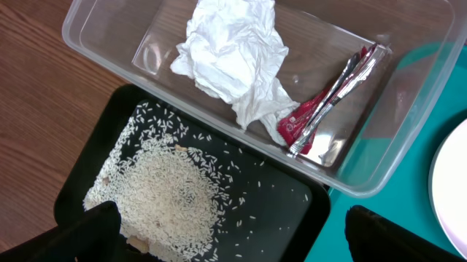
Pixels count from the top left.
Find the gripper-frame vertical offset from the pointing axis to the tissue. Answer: 3.6 cm up.
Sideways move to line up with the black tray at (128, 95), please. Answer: 13.0 cm to the left.
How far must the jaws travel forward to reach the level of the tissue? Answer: 21.1 cm.
